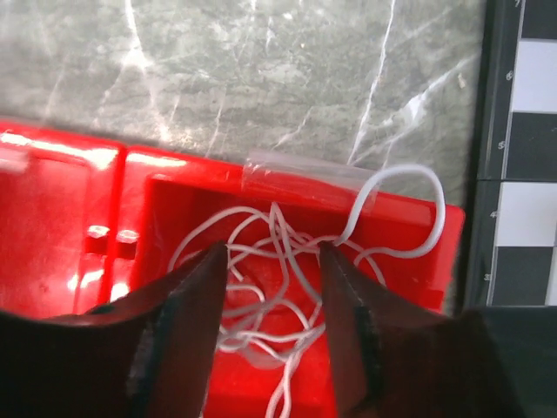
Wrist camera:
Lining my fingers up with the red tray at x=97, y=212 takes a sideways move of 56 mm left.
